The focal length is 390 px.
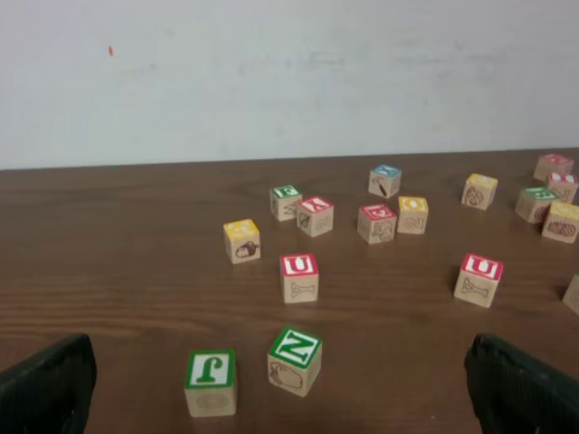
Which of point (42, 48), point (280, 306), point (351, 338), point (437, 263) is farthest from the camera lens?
point (42, 48)

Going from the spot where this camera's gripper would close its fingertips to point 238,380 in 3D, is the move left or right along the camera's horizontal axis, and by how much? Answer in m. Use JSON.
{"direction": "left", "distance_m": 0.033}

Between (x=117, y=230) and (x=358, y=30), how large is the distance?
1.333 ft

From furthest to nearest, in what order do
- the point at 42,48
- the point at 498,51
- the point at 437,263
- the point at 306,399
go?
the point at 498,51 > the point at 42,48 > the point at 437,263 > the point at 306,399

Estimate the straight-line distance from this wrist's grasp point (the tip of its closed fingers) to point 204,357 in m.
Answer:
0.180

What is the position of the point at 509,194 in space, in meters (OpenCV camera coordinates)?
(0.282, -0.028, 0.510)

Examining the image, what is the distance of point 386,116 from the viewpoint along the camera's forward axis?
59.9 centimetres

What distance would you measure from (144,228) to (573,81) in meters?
0.648

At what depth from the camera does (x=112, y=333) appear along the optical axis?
1.027ft

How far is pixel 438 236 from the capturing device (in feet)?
1.411

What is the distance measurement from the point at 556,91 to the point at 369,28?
1.017 feet

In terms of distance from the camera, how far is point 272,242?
0.423m

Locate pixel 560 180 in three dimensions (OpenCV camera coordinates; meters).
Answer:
(0.325, -0.044, 0.477)

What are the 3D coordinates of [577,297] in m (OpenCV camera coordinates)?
(0.238, 0.067, 0.329)

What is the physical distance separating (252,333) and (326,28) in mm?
415

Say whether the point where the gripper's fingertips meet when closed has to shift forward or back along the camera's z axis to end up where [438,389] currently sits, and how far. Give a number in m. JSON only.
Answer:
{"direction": "forward", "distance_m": 0.176}

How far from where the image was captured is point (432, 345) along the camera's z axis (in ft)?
0.999

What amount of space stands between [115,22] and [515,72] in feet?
1.856

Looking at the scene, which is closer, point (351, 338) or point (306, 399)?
point (306, 399)

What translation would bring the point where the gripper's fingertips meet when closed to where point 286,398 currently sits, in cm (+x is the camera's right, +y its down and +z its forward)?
(0.2, 9.0, 17.1)

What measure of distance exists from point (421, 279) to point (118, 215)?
1.160ft

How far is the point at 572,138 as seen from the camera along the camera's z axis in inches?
25.34

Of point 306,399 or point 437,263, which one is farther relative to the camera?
point 437,263

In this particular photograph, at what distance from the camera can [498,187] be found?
1.727 feet

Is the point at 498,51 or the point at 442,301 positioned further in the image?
the point at 498,51

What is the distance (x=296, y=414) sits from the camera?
0.256 metres

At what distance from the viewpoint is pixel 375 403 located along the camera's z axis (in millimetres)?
263
